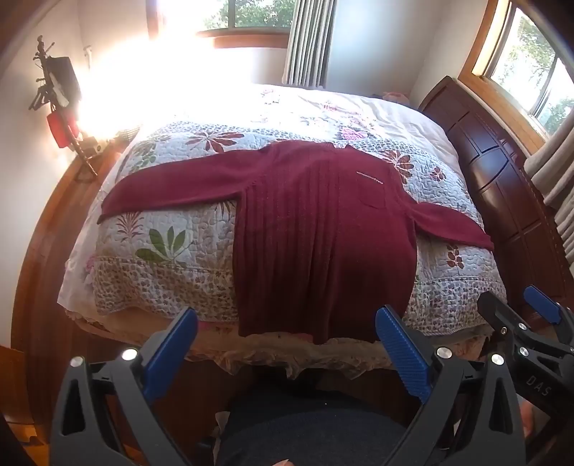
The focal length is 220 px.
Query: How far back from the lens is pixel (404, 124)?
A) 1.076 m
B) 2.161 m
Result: A
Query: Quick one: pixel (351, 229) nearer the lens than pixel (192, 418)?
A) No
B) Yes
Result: B
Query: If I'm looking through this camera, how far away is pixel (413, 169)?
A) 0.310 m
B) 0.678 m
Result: B
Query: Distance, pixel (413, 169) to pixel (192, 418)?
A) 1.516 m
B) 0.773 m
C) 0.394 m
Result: A
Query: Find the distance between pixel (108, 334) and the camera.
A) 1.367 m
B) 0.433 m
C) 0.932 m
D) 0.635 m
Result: D
